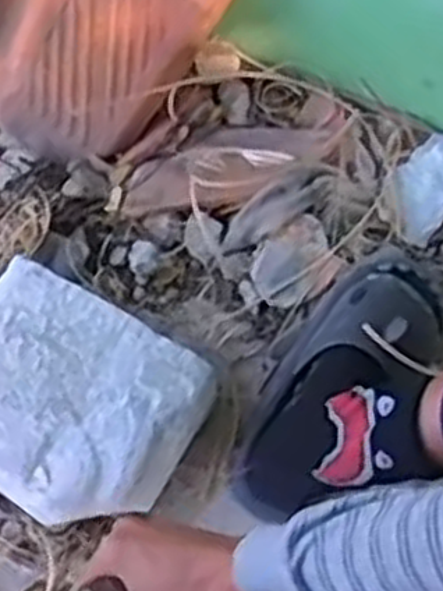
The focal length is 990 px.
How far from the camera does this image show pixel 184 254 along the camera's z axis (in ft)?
3.415

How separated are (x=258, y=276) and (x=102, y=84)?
258mm

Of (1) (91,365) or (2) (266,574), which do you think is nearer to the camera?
(2) (266,574)

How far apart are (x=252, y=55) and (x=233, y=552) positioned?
0.609 meters

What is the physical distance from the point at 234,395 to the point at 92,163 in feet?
0.964

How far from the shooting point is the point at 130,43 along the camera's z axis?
3.304 feet

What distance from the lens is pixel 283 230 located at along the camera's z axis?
40.20 inches

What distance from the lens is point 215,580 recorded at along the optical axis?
0.696 metres

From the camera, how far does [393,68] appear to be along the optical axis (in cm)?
103.3

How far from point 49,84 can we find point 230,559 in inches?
22.20

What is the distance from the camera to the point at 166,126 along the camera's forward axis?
1.069m

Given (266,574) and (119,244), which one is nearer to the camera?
(266,574)

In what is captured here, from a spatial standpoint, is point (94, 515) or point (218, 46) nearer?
point (94, 515)

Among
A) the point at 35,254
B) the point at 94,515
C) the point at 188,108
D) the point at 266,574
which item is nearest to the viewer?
the point at 266,574

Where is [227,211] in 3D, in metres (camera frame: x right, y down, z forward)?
(0.006, -0.087, 1.027)

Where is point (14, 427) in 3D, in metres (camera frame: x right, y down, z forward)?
(-0.185, 0.118, 0.872)

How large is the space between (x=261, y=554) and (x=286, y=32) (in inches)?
23.90

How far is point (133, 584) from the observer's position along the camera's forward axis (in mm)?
701

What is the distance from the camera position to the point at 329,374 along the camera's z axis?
91.7 centimetres

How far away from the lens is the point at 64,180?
3.421ft

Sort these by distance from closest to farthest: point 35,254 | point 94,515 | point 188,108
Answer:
point 94,515
point 35,254
point 188,108

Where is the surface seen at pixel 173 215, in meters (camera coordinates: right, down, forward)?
(-0.050, -0.083, 1.031)

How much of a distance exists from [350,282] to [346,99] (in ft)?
0.702
